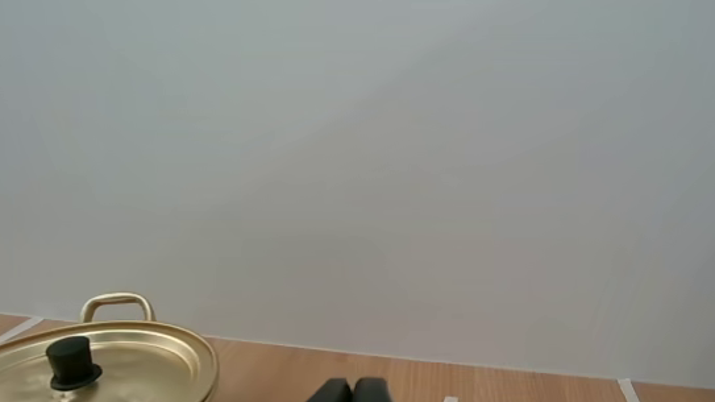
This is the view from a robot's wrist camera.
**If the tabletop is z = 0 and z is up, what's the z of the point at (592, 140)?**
22.3 centimetres

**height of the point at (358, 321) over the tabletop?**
3.5 centimetres

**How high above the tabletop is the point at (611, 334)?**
4.7 centimetres

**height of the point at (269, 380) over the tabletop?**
0.0 centimetres

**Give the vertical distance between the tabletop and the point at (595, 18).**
31.4 centimetres

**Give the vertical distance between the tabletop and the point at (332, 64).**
27.1 centimetres

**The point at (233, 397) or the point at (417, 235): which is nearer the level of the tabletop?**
The point at (233, 397)

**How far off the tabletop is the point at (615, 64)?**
28.2 centimetres

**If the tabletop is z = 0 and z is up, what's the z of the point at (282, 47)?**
28.2 centimetres

